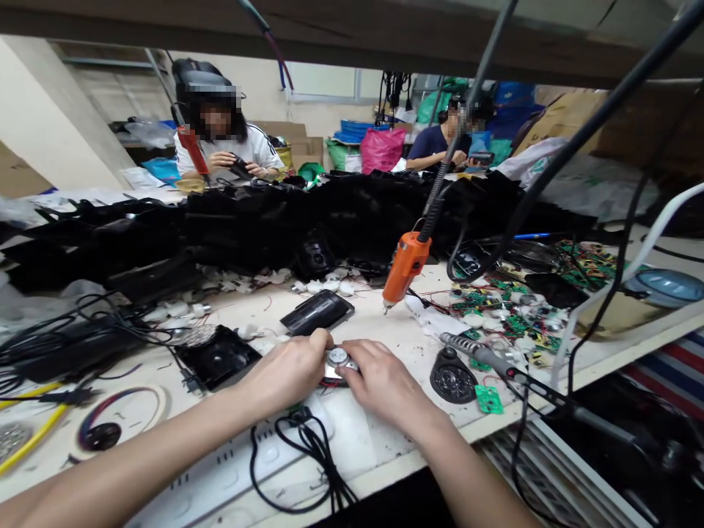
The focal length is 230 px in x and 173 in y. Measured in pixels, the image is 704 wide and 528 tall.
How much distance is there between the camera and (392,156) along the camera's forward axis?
2.153 m

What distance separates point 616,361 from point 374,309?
430 millimetres

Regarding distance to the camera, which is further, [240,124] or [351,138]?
[351,138]

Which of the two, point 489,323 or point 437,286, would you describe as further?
point 437,286

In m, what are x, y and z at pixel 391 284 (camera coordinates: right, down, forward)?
(0.057, 0.039, 0.331)

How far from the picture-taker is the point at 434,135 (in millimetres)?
1351

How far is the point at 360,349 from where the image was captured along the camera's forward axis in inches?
12.27

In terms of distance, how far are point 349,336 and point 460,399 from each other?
201mm

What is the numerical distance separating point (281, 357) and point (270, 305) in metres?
0.224

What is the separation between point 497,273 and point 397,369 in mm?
441

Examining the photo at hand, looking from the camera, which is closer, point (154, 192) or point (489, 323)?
point (489, 323)

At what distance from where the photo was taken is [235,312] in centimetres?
44.8

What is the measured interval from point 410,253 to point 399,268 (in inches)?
1.70

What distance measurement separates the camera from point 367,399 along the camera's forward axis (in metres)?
0.259

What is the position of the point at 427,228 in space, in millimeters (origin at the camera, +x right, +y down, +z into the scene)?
(73, -45, 223)

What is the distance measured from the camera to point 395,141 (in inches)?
83.40

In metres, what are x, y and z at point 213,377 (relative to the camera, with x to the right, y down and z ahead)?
(-0.189, 0.207, 0.327)

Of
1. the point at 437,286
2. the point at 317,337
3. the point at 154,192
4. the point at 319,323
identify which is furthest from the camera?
the point at 154,192

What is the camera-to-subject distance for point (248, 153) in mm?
1109

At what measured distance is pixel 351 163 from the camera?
248.0cm

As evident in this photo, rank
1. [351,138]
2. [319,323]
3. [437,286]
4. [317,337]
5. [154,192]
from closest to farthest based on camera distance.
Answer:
1. [317,337]
2. [319,323]
3. [437,286]
4. [154,192]
5. [351,138]

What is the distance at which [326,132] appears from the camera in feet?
8.471

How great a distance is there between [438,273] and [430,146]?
4.191 ft
